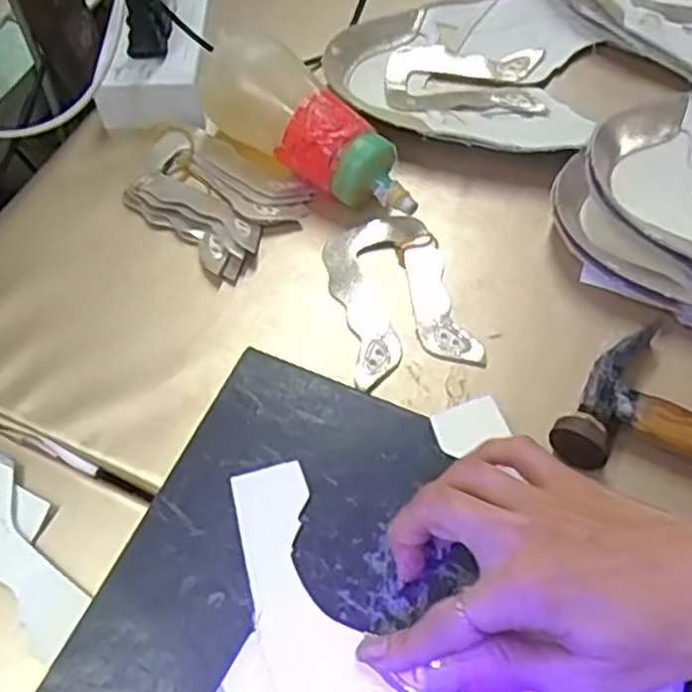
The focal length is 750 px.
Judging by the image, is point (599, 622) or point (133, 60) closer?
point (599, 622)

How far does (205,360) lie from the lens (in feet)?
1.373

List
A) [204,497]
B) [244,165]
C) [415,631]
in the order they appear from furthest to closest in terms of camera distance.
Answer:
[244,165], [204,497], [415,631]

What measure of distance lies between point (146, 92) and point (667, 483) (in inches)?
15.38

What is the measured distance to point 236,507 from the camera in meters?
0.352

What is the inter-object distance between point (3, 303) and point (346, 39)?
29.4cm

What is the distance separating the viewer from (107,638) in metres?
0.329

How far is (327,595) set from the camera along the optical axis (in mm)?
333

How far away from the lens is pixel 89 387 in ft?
1.354

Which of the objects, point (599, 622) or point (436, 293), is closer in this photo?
point (599, 622)

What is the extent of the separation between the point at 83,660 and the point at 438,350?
0.232 m

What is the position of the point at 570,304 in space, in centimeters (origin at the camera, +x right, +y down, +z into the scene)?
(13.1, -2.4, 43.7)

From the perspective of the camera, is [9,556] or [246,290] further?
[246,290]

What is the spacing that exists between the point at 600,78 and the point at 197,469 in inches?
15.35

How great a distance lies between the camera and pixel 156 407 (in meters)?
0.407

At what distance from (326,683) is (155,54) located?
0.400 meters

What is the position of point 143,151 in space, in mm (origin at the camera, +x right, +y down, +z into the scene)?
(-134, -129, 497)

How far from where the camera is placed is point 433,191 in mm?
480

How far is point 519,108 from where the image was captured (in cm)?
50.5

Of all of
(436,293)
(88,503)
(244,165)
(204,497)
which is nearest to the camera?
(204,497)

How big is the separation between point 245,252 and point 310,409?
11.7 centimetres

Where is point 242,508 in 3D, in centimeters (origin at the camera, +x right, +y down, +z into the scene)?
(-4.8, 7.6, 35.1)

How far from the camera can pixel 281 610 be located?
32.9 cm
